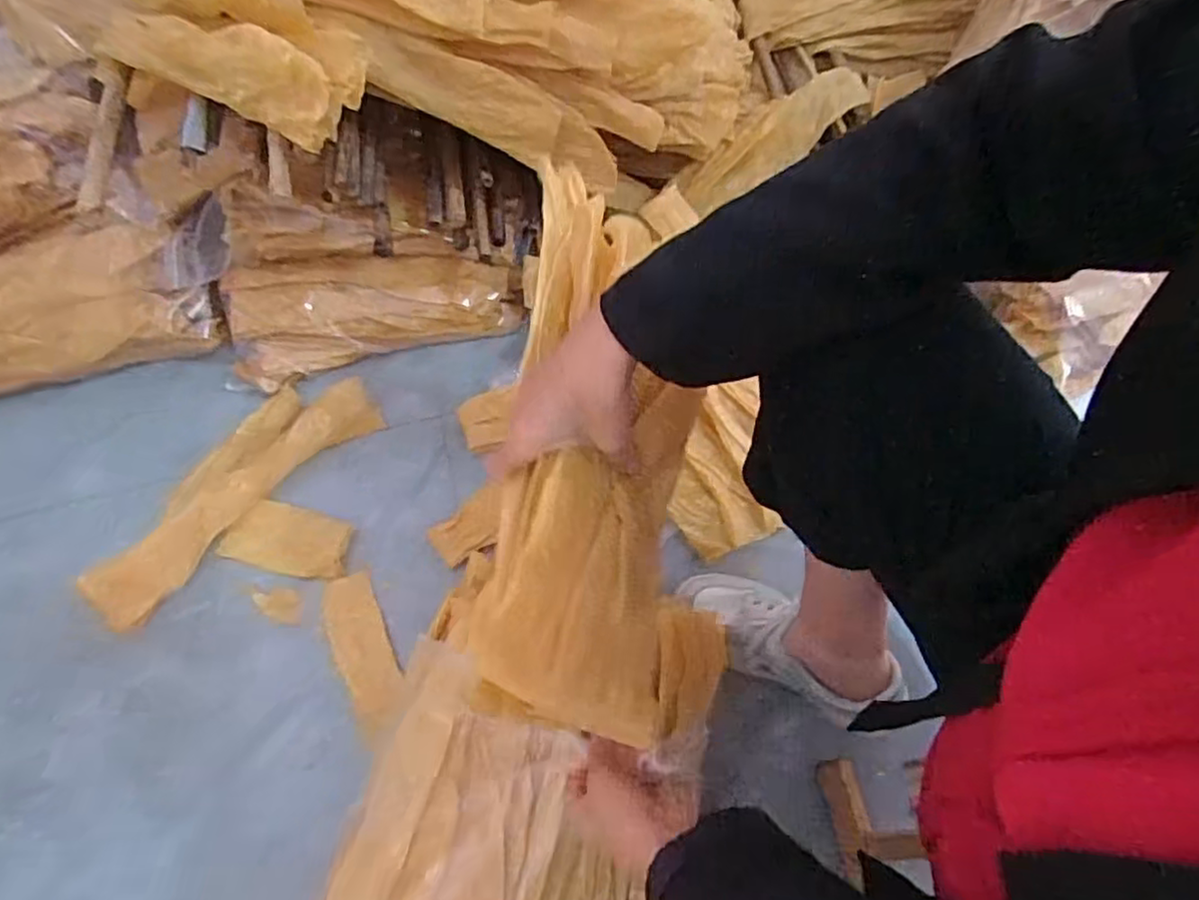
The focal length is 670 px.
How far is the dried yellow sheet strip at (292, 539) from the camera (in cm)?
78.8
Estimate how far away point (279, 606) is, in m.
0.76
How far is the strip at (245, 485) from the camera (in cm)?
78.6
